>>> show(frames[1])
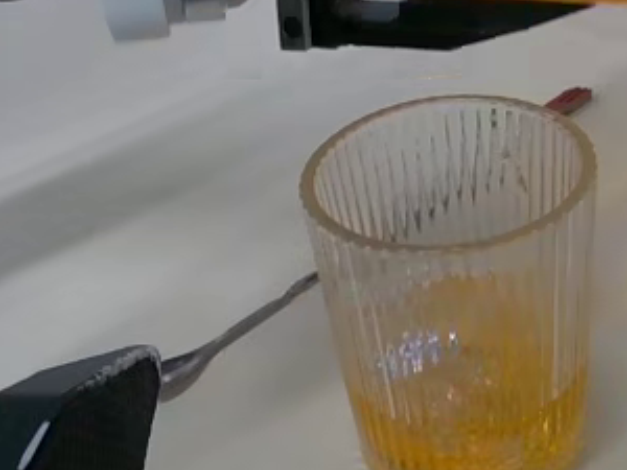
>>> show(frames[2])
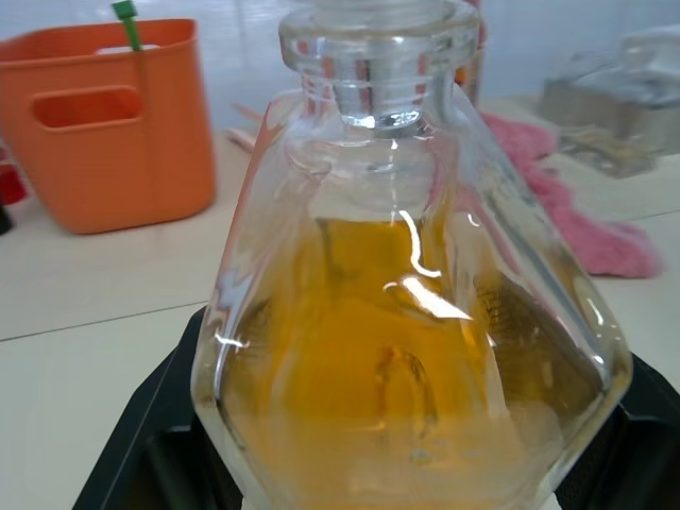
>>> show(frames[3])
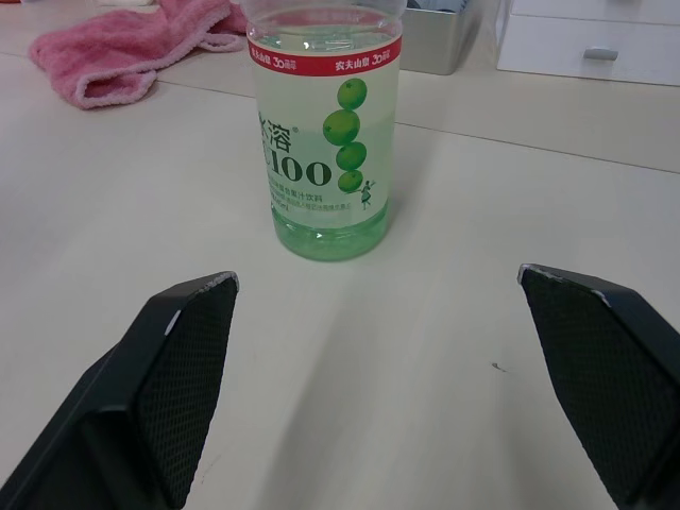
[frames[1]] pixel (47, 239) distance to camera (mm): 373
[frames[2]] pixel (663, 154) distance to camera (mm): 449
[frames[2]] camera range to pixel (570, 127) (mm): 492
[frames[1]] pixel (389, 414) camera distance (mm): 209
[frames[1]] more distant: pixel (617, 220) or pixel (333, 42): pixel (617, 220)
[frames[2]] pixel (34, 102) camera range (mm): 310
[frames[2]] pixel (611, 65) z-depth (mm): 515
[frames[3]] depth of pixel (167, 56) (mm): 398
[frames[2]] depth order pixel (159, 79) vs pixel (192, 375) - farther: pixel (159, 79)
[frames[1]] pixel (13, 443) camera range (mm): 70
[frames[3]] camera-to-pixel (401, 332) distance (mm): 182
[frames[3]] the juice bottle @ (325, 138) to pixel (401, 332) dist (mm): 88
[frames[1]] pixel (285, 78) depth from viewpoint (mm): 458
